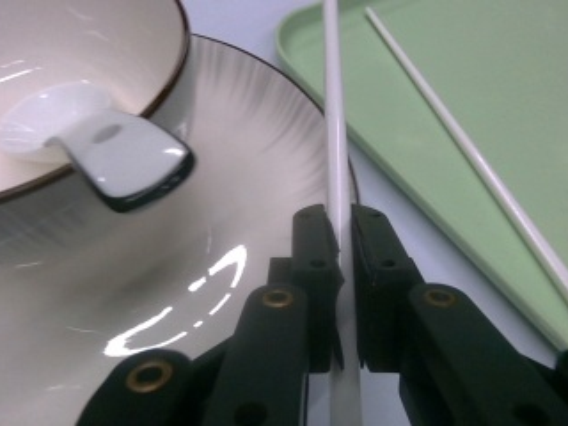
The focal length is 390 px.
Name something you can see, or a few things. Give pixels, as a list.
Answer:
- thin white chopstick (336, 134)

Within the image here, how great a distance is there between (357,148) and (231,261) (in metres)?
0.087

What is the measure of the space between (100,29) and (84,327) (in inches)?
4.32

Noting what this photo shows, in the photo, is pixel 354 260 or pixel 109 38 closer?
pixel 354 260

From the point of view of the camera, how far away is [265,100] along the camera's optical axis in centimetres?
17.6

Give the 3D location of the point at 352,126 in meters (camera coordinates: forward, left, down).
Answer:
(0.186, -0.033, -0.042)

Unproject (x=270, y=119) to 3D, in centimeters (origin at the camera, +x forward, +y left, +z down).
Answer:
(17.6, 0.6, -4.2)

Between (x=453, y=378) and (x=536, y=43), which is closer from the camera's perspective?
(x=453, y=378)

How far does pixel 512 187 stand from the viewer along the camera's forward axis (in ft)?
0.608

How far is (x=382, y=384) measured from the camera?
5.35 inches

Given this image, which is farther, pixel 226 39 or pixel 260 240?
pixel 226 39

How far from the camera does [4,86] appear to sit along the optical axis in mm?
152

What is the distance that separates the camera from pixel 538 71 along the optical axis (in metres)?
0.232

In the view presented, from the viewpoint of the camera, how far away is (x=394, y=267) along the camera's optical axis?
0.074 m

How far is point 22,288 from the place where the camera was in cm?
13.9

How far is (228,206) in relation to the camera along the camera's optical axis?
164mm

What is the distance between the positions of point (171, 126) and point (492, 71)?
20.8 cm

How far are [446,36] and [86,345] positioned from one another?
0.256 meters
